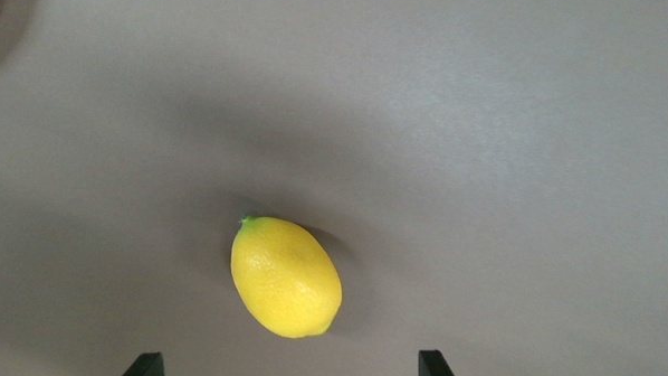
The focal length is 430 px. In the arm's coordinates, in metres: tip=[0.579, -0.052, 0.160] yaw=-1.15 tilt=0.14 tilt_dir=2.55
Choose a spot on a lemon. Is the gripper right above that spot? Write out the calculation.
Lemon: at (287, 281)
Going straight down, the gripper lands at: (326, 251)
Offset right in the picture ≈ -0.023 m
Offset up in the picture ≈ -0.012 m
Picture right, in the arm's axes = (cos(yaw), sin(yaw)) = (cos(-1.15), sin(-1.15)) = (0.408, -0.913)
Picture up, in the arm's axes = (-sin(yaw), cos(yaw)) = (0.913, 0.408)
Move = offset right * picture right + offset up * picture up = -0.023 * (0.408, -0.913) + (-0.012) * (0.913, 0.408) = (-0.020, 0.016) m
Goal = tip + move = (0.579, -0.052) + (-0.020, 0.016) = (0.559, -0.036) m
Distance to move = sqrt((-0.020)^2 + 0.016^2) = 0.026 m
Lined up (within 0.02 m)? 0.026 >= 0.02, so no
